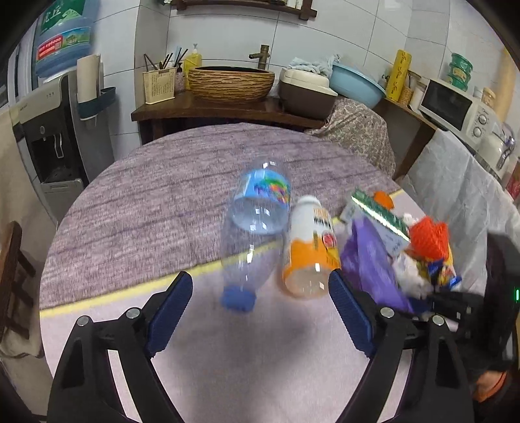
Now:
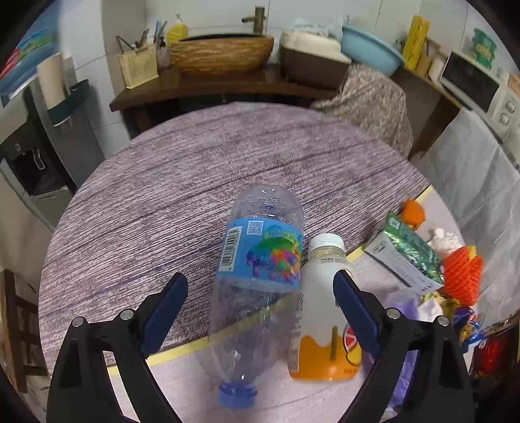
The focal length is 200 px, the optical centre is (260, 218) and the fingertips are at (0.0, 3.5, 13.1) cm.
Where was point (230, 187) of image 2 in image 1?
[238, 173]
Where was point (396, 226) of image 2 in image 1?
[362, 196]
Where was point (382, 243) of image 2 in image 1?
[351, 208]
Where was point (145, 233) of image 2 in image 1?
[171, 194]
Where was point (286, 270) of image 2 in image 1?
[279, 197]
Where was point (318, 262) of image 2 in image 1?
[302, 206]
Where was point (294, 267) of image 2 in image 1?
[284, 198]
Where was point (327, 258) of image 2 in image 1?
[308, 203]
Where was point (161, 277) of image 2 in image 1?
[181, 220]
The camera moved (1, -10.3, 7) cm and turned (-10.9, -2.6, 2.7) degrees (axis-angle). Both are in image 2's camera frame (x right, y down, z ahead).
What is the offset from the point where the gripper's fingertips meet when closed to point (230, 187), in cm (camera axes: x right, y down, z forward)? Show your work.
In image 1: (238, 173)
Lens distortion: small
Without the rotation = (238, 173) rotated by (10.9, 2.6, -2.7) degrees = (243, 132)
Shift in y = 132 - 187 = -55 px
Pixels from centre = 132 - 218 = -86 px
Depth = (focal length * move down - pixels from centre * move ahead) / shift = (200 * (-10.3) - (-86) * 7) / (-55) = (-2060 - (-602)) / (-55) = -1458 / (-55) = 26.5 cm
Right of the camera = (x - centre x) * depth / focal length = (230 - 260) * 26.5 / 200 = -4.0 cm
Down from the camera = (y - centre y) * depth / focal length = (187 - 218) * 26.5 / 200 = -4.1 cm
Offset = (right, down, depth) - fingertips = (-4.0, -4.1, 26.5) - (0.0, 3.5, 13.1) = (-4.0, -7.6, 13.4) cm
Between the fingers? no
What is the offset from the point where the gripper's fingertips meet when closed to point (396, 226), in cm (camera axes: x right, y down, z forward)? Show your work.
In image 1: (362, 196)
Lens distortion: too large to triangulate
Depth: about 19.2 cm
Right of the camera: about 15.6 cm
Down from the camera: about 1.0 cm
Offset = (right, down, depth) - fingertips = (15.6, 1.0, 19.2) - (0.0, 3.5, 13.1) = (15.6, -2.5, 6.1) cm
Between the fingers? no
